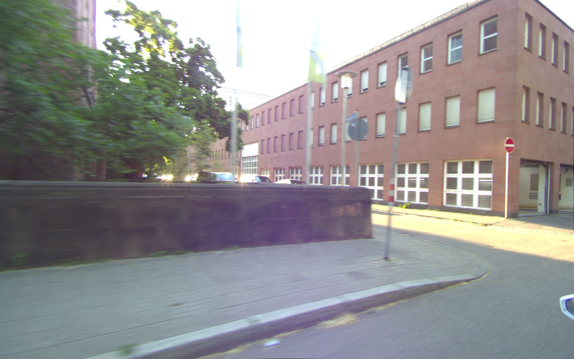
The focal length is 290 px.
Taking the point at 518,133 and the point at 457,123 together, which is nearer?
the point at 518,133

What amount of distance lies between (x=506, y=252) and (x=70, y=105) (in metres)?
10.3

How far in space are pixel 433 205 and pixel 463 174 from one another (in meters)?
2.01

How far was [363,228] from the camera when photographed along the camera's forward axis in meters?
7.15

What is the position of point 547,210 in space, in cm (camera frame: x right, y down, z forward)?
(1278, 139, 1458)

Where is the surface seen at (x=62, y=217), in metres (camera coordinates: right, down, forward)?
(-3.24, 0.49, 4.21)

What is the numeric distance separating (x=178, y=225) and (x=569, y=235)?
35.1 ft

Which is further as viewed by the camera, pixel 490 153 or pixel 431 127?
pixel 431 127

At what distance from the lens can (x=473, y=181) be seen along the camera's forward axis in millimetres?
13701

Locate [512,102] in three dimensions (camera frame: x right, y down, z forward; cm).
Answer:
(986, -335, 1298)

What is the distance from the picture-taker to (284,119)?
28152mm

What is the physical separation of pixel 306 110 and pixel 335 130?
14.7 metres

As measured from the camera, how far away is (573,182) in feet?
56.8

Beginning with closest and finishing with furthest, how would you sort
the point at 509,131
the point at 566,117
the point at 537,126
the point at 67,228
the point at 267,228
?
the point at 67,228 → the point at 267,228 → the point at 509,131 → the point at 537,126 → the point at 566,117

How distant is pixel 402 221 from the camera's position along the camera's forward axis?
1064 centimetres

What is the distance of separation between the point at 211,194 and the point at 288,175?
22.5 meters

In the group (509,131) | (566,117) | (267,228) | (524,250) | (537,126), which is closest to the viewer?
(267,228)

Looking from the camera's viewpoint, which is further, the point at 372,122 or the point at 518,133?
the point at 372,122

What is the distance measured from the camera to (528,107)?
1321 cm

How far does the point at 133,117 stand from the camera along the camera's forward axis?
747cm

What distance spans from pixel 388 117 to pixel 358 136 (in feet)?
34.9

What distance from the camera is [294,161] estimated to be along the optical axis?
2648cm

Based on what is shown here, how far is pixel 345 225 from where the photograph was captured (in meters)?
6.87
